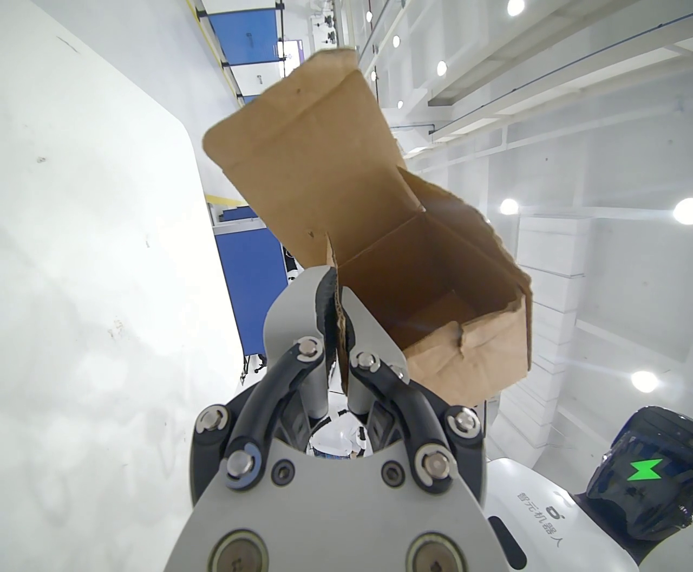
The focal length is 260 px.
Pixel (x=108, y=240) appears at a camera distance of 26.9 centimetres.
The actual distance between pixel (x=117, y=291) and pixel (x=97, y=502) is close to 19.8 centimetres.
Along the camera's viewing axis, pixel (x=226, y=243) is 111.6 centimetres out.
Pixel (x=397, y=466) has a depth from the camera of 6.0 centimetres.
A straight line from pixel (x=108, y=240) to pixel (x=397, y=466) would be 34.9 centimetres long.
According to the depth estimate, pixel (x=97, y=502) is 19.5 centimetres from the camera.
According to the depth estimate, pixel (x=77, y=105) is 23.7 centimetres from the camera.
